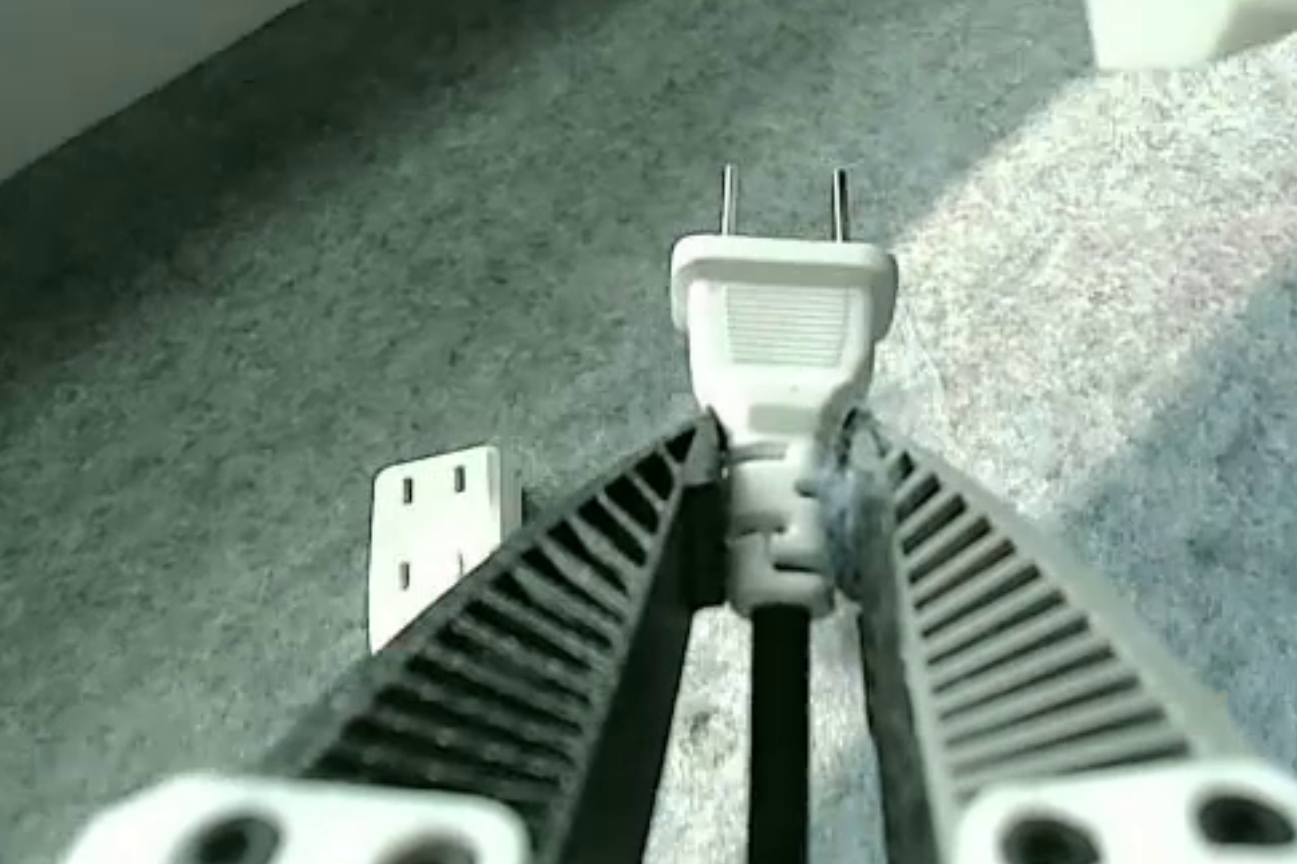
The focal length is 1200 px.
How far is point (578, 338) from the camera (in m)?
0.327
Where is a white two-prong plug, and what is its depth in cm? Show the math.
Position in the image: (784, 319)
Edge pixels: (784, 239), (784, 603)
Span in the image = 603 - 239 = 364 px
True span ≈ 3.9 cm
Distance = focal length * true span / span in the image = 1200 * 3.9 / 364 = 12.9 cm
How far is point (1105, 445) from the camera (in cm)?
28.1
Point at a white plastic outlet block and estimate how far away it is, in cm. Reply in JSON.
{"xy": [445, 506], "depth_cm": 27.0}
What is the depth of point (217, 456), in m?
0.318
